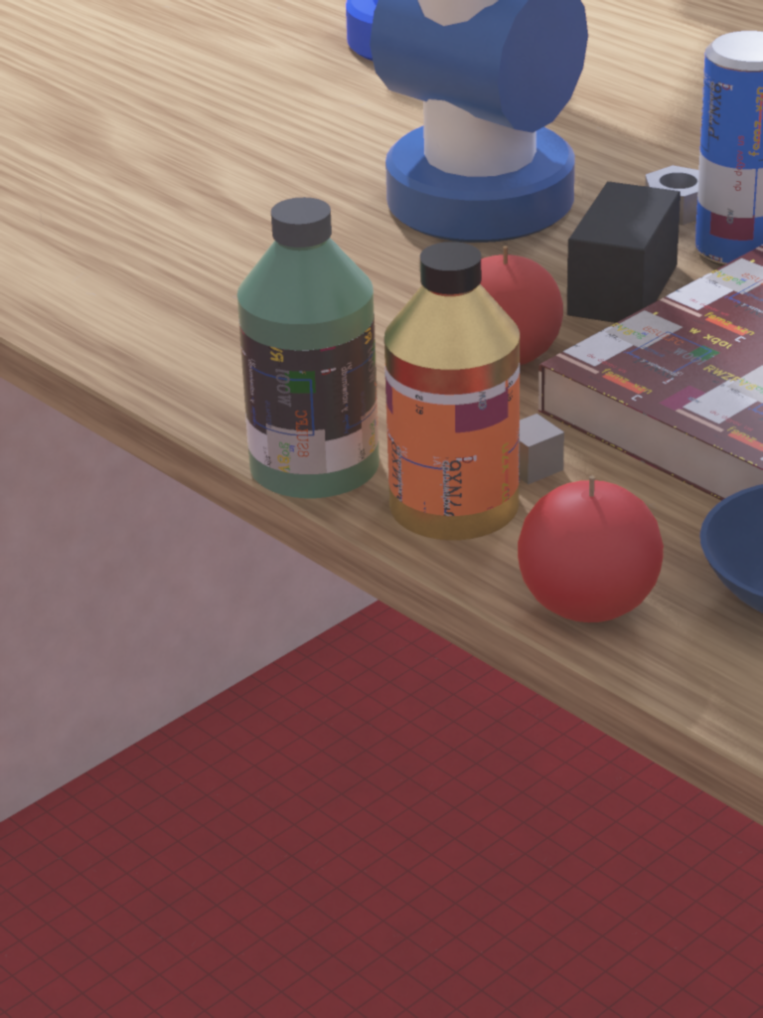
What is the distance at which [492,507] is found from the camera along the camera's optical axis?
1.164 metres

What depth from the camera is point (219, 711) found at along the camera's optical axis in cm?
241.3

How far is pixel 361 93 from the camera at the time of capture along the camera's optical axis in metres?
1.636

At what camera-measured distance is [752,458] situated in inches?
45.93

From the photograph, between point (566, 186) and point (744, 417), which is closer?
point (744, 417)

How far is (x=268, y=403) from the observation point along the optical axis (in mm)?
1179

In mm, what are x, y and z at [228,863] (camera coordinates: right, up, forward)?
(-147, -341, 2219)

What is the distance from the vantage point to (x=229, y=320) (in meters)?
1.366

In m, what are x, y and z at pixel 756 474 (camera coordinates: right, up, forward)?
(0.190, 0.017, 1.167)

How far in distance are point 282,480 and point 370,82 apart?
0.538 m

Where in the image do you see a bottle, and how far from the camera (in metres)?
[308, 359], 1.158 metres

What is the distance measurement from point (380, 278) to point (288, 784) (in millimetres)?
1003

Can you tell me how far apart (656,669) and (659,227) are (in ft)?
1.175

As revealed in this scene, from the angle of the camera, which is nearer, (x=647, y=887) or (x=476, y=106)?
(x=476, y=106)

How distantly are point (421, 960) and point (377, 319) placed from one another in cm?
90.8

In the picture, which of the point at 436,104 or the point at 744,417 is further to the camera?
the point at 436,104

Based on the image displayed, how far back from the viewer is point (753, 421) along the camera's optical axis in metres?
1.197

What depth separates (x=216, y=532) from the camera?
2.336 m
